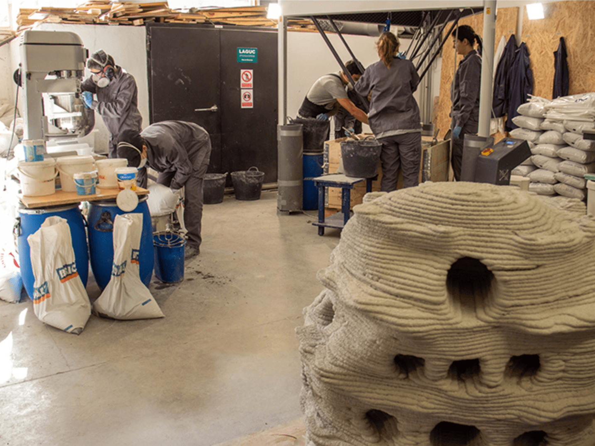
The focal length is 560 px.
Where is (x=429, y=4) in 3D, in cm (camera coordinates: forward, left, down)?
(518, -122, -203)

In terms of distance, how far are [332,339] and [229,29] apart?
6975 millimetres

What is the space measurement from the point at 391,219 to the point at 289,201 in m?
5.43

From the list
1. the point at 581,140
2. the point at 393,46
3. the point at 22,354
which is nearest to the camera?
the point at 22,354

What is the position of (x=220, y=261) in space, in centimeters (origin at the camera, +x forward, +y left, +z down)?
(519, 72, 36)

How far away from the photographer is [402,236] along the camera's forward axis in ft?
4.97

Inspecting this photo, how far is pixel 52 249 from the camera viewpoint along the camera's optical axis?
3577 millimetres

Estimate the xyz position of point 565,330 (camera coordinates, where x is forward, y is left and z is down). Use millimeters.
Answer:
(1480, -710, 286)

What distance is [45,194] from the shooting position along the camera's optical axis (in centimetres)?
389

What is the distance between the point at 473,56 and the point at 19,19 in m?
7.18

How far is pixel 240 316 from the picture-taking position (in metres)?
4.00

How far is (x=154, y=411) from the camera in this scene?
2851 mm

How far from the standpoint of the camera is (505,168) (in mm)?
4465

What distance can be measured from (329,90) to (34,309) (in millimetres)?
4295

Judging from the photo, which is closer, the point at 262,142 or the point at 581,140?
the point at 581,140

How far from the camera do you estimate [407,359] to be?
1715 millimetres

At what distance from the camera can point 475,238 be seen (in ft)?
4.94

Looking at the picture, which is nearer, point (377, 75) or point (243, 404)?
point (243, 404)

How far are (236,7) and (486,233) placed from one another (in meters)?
8.08

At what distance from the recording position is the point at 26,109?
418 cm

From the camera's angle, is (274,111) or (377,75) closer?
(377,75)

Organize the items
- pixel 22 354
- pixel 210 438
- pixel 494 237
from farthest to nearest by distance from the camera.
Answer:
pixel 22 354 > pixel 210 438 > pixel 494 237

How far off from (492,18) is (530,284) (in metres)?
4.14
